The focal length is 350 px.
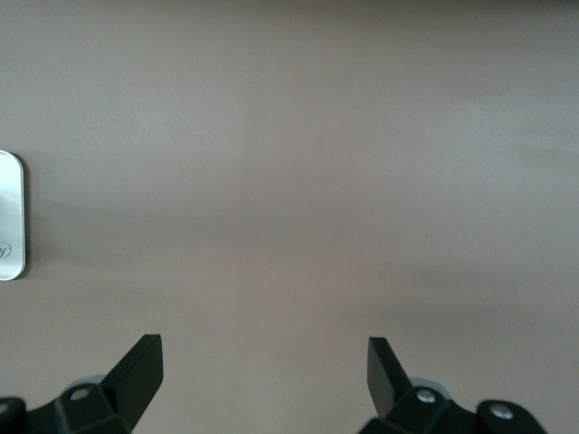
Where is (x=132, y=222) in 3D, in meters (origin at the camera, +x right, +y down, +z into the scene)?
(-0.270, 0.008, 0.592)

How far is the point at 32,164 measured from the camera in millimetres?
584

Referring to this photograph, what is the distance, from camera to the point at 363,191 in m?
0.58

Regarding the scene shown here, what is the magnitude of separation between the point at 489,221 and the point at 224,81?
1.618ft

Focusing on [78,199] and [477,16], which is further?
[78,199]

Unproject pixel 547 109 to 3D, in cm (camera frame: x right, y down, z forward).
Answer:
(41.1, -17.5, 55.7)

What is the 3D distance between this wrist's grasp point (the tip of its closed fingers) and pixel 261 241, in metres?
0.43

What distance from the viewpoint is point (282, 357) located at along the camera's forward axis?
61.4 centimetres

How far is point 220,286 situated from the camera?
1.974 ft

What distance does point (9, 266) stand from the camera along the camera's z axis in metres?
0.60

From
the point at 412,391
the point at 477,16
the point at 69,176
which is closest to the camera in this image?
the point at 412,391

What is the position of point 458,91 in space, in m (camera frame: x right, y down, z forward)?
(0.267, -0.203, 0.557)

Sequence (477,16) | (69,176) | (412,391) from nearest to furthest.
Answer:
(412,391), (477,16), (69,176)

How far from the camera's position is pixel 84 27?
55.7 centimetres

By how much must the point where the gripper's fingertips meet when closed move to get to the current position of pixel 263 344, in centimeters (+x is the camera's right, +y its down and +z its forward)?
(-3.8, 16.1, 44.9)

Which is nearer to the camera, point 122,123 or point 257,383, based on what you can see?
point 122,123

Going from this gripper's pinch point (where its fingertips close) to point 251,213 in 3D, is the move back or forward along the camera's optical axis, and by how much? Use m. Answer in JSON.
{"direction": "forward", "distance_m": 0.422}

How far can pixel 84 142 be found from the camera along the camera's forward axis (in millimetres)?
578

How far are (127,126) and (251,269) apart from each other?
31.5 cm

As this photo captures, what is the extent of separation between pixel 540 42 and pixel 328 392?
0.68 metres

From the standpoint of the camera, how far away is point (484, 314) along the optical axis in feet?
1.96

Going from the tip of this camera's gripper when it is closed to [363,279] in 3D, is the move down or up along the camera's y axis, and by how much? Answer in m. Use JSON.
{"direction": "down", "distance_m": 0.045}

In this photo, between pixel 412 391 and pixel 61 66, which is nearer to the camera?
pixel 412 391

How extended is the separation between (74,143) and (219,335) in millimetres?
408

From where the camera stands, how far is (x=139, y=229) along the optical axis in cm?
59.3

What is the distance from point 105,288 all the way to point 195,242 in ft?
0.60

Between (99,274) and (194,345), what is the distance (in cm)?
20.8
